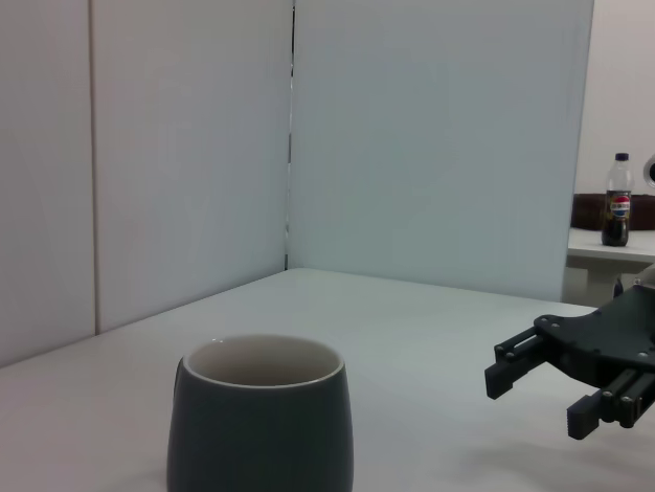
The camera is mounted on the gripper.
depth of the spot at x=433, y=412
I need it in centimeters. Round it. About 47 centimeters.
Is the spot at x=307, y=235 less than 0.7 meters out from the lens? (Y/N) N.
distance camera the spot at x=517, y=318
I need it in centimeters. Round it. About 74 centimeters.
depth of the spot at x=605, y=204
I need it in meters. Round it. About 1.98 meters.
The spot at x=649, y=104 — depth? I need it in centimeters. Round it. About 212 centimeters.
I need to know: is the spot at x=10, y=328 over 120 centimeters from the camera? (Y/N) N.
